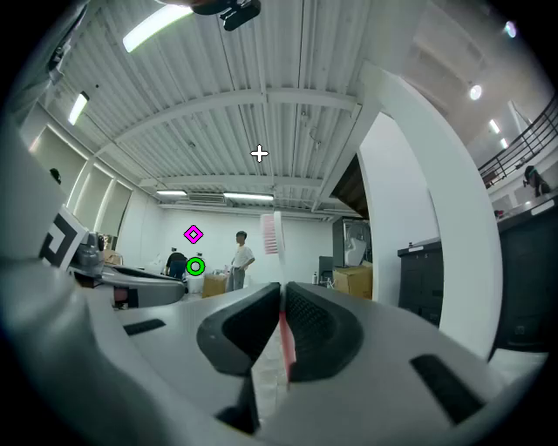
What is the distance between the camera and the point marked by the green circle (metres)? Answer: Around 3.43 metres.
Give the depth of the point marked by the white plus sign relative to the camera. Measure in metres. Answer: The point marked by the white plus sign sits about 2.17 metres away.
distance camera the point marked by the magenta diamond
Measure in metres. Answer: I'd estimate 3.89 metres.
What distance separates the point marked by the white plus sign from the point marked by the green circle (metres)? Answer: They're about 3.63 metres apart.
